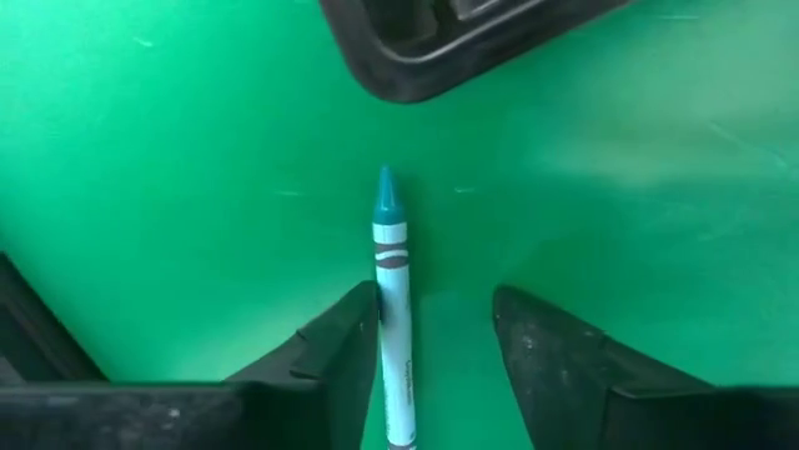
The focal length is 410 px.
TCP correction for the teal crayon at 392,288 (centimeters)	1.3 to the left / 0.8 up
